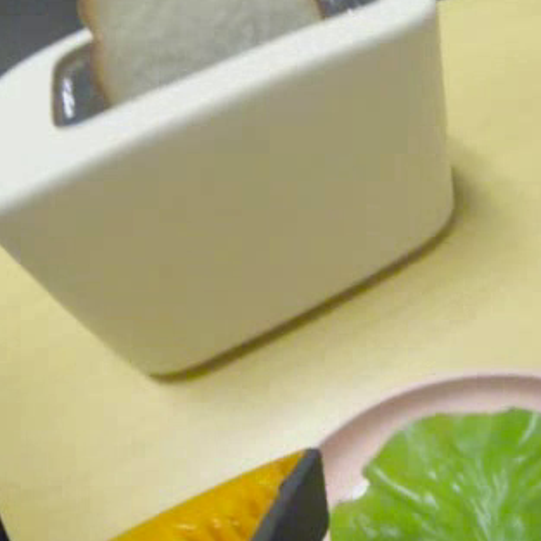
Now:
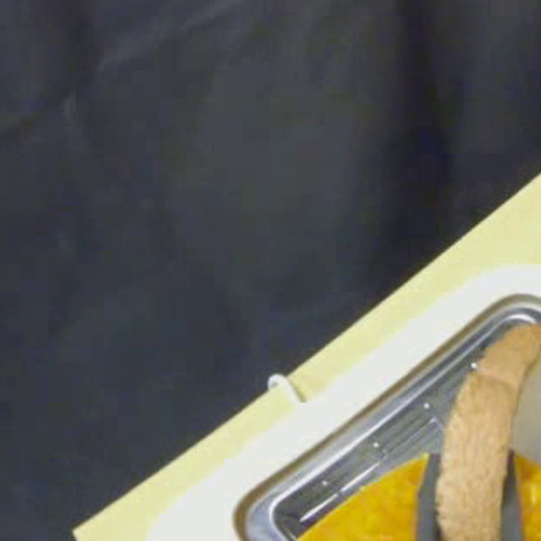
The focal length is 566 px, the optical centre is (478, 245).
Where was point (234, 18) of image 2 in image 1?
out of view
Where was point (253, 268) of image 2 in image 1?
hidden
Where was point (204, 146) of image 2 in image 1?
out of view
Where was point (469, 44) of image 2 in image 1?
out of view
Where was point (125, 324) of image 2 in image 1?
hidden
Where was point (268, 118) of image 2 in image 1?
out of view
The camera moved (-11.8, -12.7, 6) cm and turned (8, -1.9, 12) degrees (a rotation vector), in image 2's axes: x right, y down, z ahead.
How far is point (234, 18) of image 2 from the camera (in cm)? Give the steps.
Match in image 1: out of view, so can't triangulate
Depth by eye ≈ 42.9 cm
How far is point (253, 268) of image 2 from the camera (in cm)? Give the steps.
Match in image 1: hidden, so can't triangulate
Depth by eye ≈ 55.6 cm
